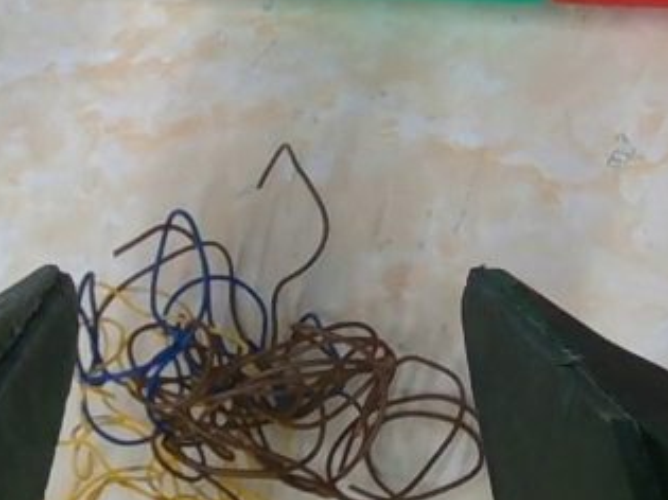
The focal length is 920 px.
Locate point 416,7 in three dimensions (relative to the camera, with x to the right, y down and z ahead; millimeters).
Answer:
(32, -94, 348)

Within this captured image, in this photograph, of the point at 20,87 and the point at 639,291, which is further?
the point at 20,87

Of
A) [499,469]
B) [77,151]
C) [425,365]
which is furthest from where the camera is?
[77,151]

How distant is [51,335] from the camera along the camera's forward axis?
13.3 cm

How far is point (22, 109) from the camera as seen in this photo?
1.337 feet

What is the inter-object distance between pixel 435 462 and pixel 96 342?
14.3 cm

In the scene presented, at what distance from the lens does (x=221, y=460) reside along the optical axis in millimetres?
324

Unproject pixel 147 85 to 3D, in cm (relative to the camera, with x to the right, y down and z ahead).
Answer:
(-8.0, -7.0, 38.6)

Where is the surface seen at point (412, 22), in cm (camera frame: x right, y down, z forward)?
(3.0, -8.8, 34.7)

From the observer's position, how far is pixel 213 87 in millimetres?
374

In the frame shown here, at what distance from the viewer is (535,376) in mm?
111

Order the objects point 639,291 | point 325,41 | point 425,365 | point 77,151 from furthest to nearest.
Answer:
point 77,151
point 325,41
point 425,365
point 639,291

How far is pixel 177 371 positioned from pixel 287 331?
1.76 inches

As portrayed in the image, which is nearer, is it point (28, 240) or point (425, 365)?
point (425, 365)

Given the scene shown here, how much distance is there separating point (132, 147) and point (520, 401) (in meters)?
0.29

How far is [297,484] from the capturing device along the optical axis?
315mm

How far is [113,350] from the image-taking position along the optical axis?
366 mm

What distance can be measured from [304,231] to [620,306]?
0.378 feet

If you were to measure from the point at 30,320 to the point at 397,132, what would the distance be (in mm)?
235

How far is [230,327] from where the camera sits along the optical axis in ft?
1.15

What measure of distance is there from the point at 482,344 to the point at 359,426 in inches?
7.06

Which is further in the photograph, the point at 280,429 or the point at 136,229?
the point at 136,229

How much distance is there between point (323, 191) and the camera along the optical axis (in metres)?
0.35
